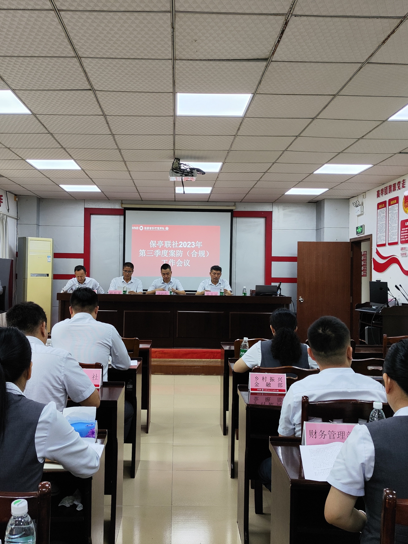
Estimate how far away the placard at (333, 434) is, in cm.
191.7
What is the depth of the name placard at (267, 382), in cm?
284.7
